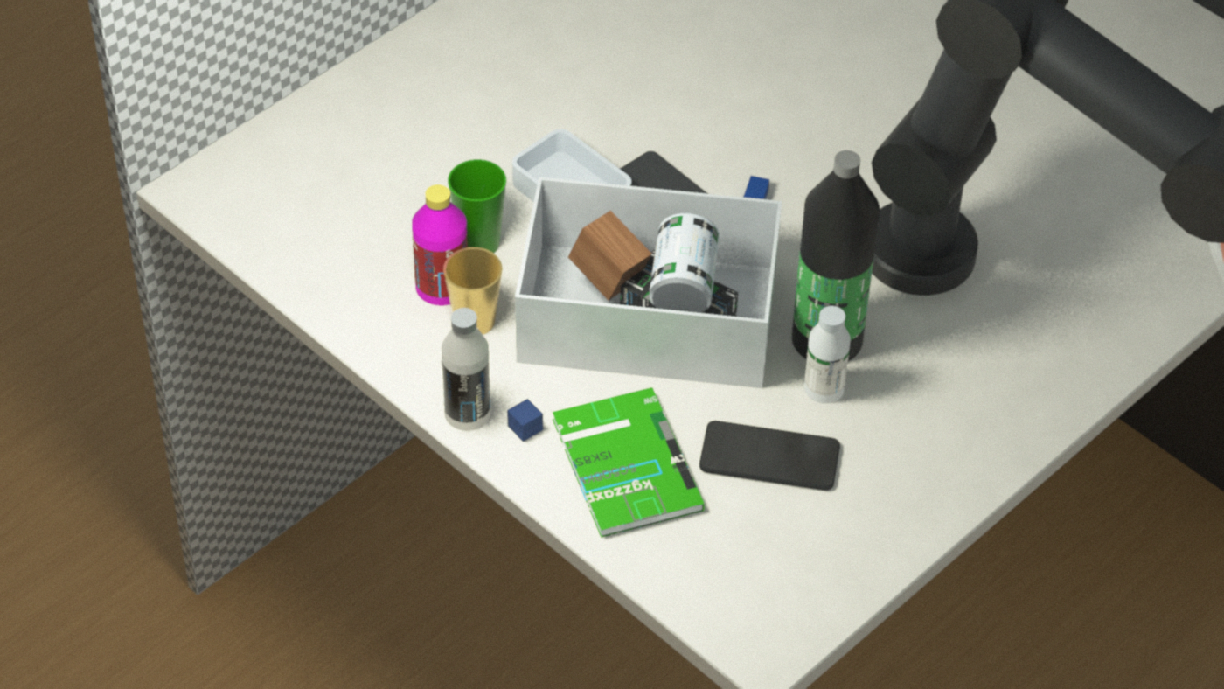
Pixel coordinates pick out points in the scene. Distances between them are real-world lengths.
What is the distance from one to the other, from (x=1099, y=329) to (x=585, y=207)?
652 millimetres

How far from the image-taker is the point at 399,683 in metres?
4.062

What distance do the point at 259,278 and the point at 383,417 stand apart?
0.880m

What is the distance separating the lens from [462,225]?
3.316 metres

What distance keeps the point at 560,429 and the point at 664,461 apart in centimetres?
13.0

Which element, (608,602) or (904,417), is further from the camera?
(608,602)

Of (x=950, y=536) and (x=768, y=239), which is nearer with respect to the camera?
(x=950, y=536)

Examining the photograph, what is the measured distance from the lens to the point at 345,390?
4.144 m

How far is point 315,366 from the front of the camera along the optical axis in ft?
13.272

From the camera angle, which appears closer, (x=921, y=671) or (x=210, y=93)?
(x=210, y=93)

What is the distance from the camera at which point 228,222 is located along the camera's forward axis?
136.88 inches

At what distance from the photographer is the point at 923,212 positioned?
3.309 metres

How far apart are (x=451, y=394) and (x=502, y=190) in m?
0.292

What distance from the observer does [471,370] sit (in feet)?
10.424

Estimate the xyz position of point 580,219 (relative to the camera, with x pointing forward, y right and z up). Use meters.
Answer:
(3.411, -0.039, 0.156)

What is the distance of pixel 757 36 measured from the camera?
3.720m

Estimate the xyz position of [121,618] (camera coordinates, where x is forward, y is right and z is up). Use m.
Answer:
(4.131, -0.740, -0.413)
